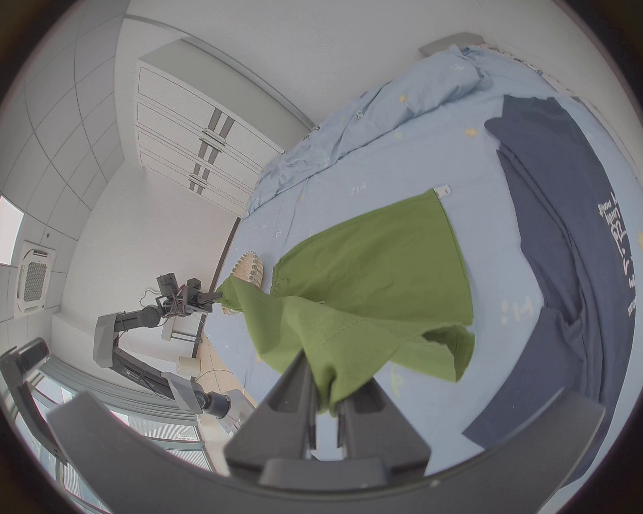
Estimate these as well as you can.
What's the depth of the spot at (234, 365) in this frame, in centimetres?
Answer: Depth: 58.7cm.
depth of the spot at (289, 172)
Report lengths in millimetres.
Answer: Roughly 853mm from the viewpoint.
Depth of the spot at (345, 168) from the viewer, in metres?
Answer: About 0.568m.
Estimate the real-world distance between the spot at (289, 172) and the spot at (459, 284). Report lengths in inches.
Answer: Somewhere around 34.9in.
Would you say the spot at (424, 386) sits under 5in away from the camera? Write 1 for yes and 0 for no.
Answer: 0
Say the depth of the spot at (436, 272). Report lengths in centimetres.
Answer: 24.8cm or so.
